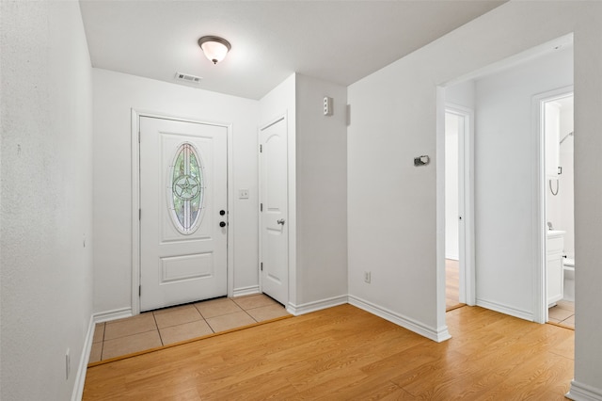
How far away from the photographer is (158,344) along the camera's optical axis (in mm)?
2570

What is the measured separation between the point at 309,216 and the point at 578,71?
235 centimetres

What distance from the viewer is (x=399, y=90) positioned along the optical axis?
2969mm

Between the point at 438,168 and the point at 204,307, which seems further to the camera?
the point at 204,307

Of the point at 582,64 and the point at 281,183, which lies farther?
the point at 281,183

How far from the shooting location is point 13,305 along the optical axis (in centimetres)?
82

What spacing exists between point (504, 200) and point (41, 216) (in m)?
3.66

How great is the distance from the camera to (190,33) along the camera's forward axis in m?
2.45

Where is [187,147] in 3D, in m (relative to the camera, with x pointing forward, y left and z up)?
(3.59, 1.30, 0.61)

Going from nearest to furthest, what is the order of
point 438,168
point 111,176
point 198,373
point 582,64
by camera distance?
point 582,64 < point 198,373 < point 438,168 < point 111,176

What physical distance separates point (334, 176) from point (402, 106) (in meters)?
1.03

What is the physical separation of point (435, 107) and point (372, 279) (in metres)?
1.78

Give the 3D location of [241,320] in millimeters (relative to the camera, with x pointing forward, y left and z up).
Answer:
(3061, 586, -1177)

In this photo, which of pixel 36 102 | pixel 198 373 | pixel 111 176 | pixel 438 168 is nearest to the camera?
pixel 36 102

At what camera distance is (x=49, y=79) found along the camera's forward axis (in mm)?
1277

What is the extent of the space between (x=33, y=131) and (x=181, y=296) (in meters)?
2.85

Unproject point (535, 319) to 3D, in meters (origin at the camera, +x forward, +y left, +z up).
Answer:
(2.95, -2.22, -1.12)

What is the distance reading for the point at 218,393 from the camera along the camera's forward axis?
6.31 feet

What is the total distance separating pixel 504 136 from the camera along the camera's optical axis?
3191 mm

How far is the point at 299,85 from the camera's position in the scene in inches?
129

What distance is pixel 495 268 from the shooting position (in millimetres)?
3285

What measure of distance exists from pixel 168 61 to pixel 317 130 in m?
1.59

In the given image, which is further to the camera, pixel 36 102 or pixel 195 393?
pixel 195 393
